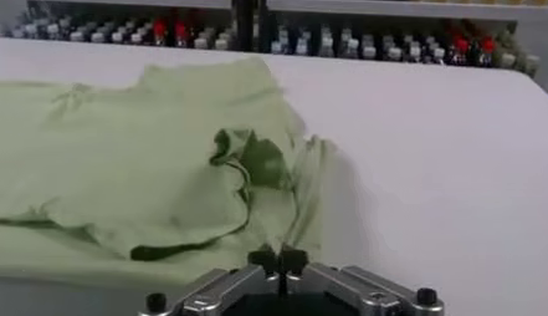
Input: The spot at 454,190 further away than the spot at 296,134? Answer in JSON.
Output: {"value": false}
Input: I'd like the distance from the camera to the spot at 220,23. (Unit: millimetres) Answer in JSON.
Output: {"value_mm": 1516}
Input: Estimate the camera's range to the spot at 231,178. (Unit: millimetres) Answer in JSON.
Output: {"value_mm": 305}
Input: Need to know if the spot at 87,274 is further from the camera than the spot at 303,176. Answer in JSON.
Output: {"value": false}
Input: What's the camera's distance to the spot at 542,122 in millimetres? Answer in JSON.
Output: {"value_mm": 475}
